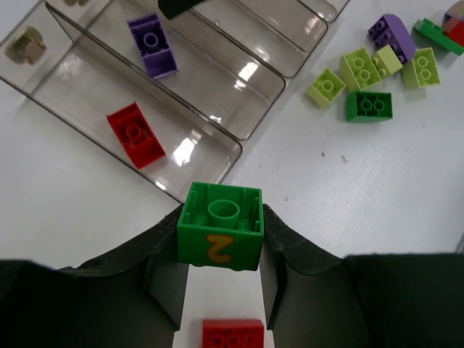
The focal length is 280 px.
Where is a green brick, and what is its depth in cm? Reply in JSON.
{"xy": [221, 224], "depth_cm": 11.8}
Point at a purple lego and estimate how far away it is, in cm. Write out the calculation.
Location: (147, 32)
Edge pixels: (140, 51), (167, 40)
Apparent size = sqrt((167 - 140)**2 + (51 - 40)**2) = 29 px
Physical size ~ 2.9 cm
Depth = focal length * physical size / apparent size = 280 * 2.9 / 29 = 28.0 cm
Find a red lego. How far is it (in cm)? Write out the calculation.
Location: (139, 141)
Edge pixels: (121, 110), (151, 162)
Apparent size = sqrt((151 - 121)**2 + (162 - 110)**2) = 60 px
Physical size ~ 6.0 cm
Depth = focal length * physical size / apparent size = 280 * 6.0 / 60 = 28.0 cm
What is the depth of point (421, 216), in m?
0.349
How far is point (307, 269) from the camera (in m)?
0.066
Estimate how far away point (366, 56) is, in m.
0.336
